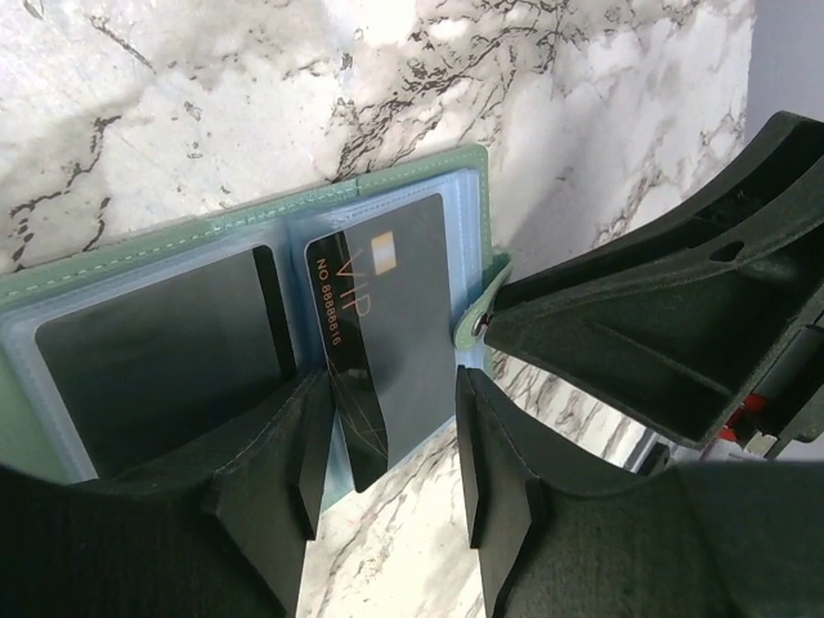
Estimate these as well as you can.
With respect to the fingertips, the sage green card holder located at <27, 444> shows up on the left side of the frame.
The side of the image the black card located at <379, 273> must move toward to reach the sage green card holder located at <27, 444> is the left.
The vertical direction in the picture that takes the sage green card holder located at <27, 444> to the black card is up.
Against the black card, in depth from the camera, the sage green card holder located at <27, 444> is closer.
